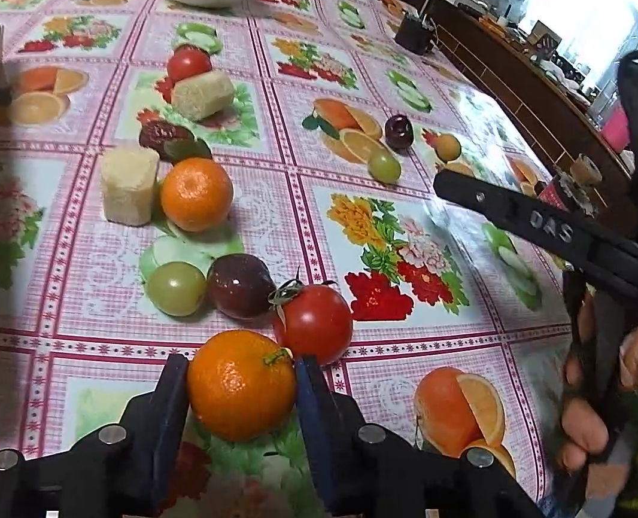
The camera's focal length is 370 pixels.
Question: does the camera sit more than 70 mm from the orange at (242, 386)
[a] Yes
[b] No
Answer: a

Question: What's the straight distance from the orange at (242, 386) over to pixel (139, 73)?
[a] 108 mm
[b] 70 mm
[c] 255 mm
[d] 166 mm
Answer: c

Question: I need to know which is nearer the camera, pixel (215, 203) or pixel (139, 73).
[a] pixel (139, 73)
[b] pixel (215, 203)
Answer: b

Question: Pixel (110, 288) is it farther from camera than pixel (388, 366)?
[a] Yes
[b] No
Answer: b

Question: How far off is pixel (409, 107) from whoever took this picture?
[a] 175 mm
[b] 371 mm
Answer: b

